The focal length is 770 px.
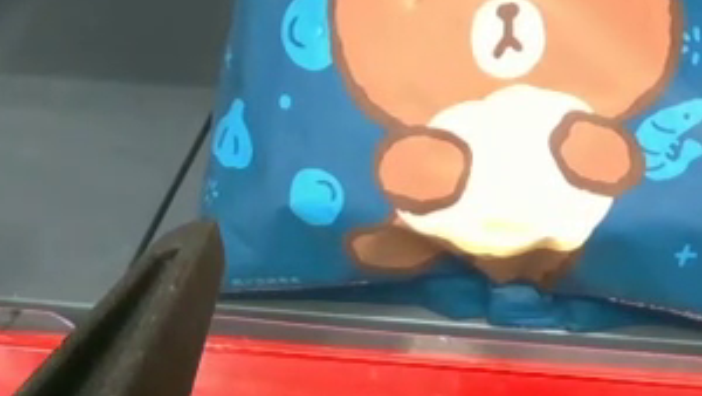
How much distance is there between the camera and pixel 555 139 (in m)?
0.187

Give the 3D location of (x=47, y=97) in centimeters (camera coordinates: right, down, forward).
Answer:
(-12.5, -4.1, 35.0)

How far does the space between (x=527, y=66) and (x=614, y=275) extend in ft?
0.194

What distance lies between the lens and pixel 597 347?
0.712 ft

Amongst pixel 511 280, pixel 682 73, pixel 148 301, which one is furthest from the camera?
pixel 511 280

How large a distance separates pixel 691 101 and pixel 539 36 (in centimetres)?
4.2

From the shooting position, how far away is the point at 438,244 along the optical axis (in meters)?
0.200

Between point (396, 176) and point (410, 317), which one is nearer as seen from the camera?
point (396, 176)

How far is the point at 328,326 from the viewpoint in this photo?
0.235 meters

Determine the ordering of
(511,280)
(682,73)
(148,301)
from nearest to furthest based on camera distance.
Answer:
(148,301) → (682,73) → (511,280)

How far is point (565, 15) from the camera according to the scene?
0.187 m

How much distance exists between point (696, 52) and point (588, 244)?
56 mm

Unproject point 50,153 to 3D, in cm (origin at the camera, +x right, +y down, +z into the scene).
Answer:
(-11.5, -1.6, 32.2)

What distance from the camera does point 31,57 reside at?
374mm

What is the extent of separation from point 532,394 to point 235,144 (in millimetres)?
113

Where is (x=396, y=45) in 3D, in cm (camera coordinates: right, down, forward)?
(1.2, -3.7, 19.3)

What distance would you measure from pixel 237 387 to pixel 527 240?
0.109m

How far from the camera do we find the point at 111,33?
0.382 meters

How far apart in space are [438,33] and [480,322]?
3.50 inches

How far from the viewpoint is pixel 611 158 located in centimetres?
18.5

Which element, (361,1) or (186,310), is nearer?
(186,310)

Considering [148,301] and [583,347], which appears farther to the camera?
[583,347]

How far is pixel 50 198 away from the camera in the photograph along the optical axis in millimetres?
301
